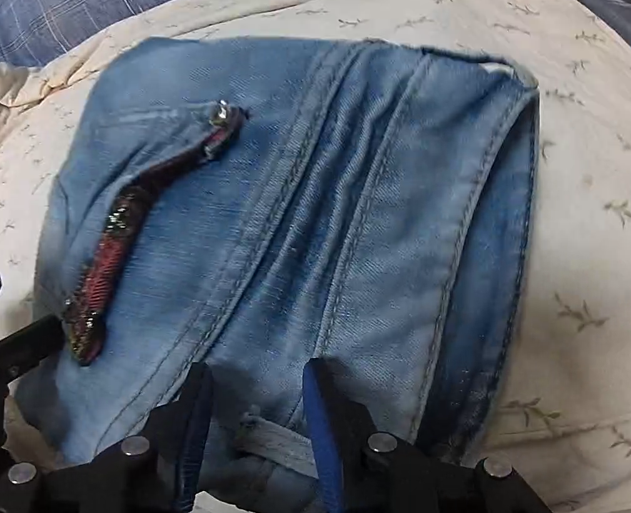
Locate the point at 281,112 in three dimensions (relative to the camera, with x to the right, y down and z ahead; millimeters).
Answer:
(-11, -52, 132)

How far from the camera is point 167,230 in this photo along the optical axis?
4.95 inches

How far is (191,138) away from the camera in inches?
5.32

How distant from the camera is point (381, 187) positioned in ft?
0.403

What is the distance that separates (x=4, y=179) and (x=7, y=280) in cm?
16.9

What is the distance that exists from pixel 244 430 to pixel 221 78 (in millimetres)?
133

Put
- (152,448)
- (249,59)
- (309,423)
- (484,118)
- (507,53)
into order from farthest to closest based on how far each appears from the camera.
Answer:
(507,53) > (249,59) > (484,118) > (309,423) > (152,448)

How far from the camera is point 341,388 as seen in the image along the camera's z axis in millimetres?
103

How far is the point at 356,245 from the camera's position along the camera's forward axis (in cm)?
11.8

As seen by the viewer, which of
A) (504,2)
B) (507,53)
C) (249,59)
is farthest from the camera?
(504,2)

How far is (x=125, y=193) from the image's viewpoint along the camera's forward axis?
12.8cm

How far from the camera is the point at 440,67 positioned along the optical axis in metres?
0.122

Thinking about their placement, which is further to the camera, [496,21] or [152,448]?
[496,21]

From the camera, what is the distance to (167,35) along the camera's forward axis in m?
0.345

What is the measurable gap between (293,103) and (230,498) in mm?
134

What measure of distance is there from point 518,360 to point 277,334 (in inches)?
3.46

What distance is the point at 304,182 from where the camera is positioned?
122mm

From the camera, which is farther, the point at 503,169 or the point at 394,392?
the point at 503,169

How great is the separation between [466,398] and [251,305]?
0.076m

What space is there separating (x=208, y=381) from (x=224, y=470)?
1.08 inches

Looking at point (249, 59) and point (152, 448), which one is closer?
point (152, 448)

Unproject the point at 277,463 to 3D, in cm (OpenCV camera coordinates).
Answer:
(-0.9, 5.7, 9.5)

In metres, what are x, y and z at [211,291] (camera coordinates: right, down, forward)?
(-0.032, 0.011, 0.115)
